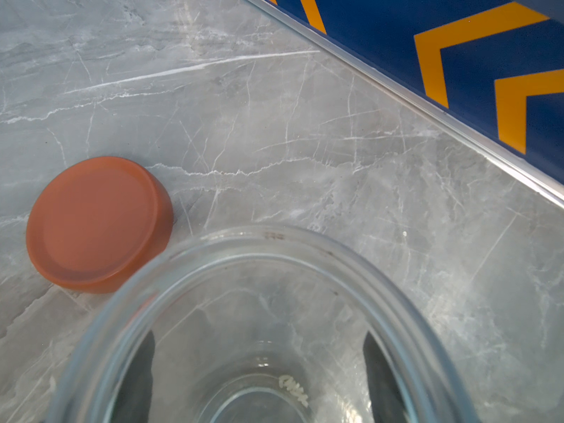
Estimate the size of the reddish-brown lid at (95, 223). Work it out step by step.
Actual size ≈ 8.1 cm
Endpoints: (56, 177), (136, 270)
Apparent size = √((136 - 56)² + (270 - 177)²) = 123 px
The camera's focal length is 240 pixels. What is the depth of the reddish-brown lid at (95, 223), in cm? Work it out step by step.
Depth = focal length × actual size / apparent size = 240 × 8.1 / 123 = 15.8 cm
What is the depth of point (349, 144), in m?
0.191
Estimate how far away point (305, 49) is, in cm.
22.8
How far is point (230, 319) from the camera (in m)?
0.139
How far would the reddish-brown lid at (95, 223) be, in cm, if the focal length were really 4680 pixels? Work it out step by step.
Depth = focal length × actual size / apparent size = 4680 × 8.1 / 123 = 308.2 cm
